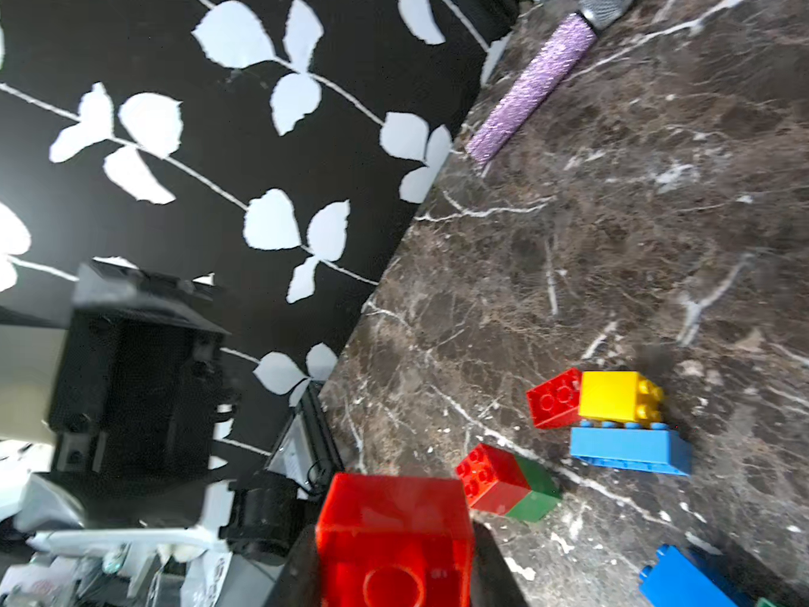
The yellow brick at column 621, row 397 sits 277 mm from the camera.
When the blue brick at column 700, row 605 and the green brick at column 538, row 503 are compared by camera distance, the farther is the green brick.
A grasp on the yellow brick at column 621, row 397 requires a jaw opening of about 32 mm.
